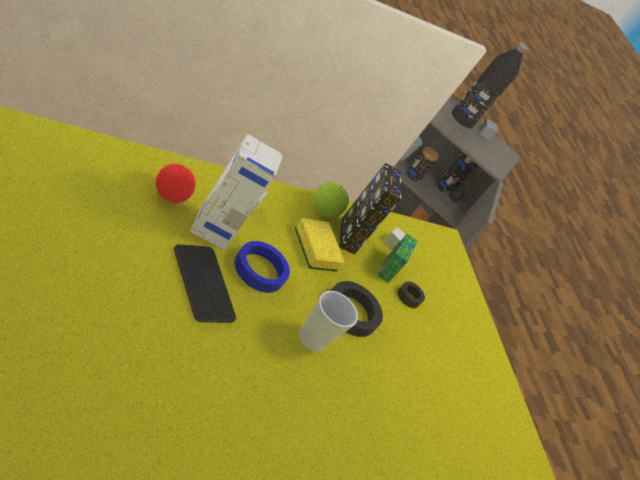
(1) Could you estimate how far the box seen at x=237, y=192 is from the camera, in m?
Solution: 1.43
(2) the depth at the surface at x=217, y=266, in m?
Solution: 1.47
(3) Using depth, how far is the cup seen at x=322, y=327 from the box seen at x=237, y=192, in m?
Solution: 0.27
(4) What's the z-distance of the cup seen at x=322, y=327 from the camera, in m?
Solution: 1.42
(5) Estimate the camera's range to the surface at x=447, y=111. Give it in m.
Solution: 2.73
(6) Which object, the surface at x=435, y=302 or the surface at x=256, y=286, has more distance to the camera?
Solution: surface at x=435, y=302
(7) Camera-to-surface at x=258, y=242 range, in m?
Solution: 1.54
(8) Does the surface at x=303, y=29 or the surface at x=351, y=190 sit farther from the camera?
Solution: surface at x=351, y=190
